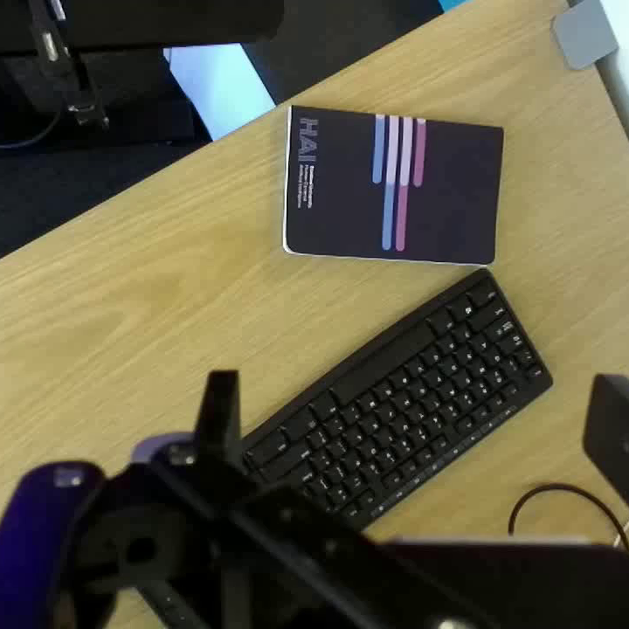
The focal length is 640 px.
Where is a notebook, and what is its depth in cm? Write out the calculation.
Pixel: (392, 176)
Opposite edges: (285, 179), (497, 194)
Span in pixels = √((497 − 285)² + (194 − 179)²) = 213 px
Actual span ≈ 20.4 cm
Depth = focal length × actual span / span in pixels = 640 × 20.4 / 213 = 61.3 cm
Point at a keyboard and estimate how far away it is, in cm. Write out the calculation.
Pixel: (447, 374)
Opposite edges: (354, 353), (440, 469)
Span in pixels = √((440 − 354)² + (469 − 353)²) = 144 px
Actual span ≈ 14.4 cm
Depth = focal length × actual span / span in pixels = 640 × 14.4 / 144 = 64.0 cm
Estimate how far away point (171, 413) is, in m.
0.57
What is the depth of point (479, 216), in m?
0.60
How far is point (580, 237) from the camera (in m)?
0.65
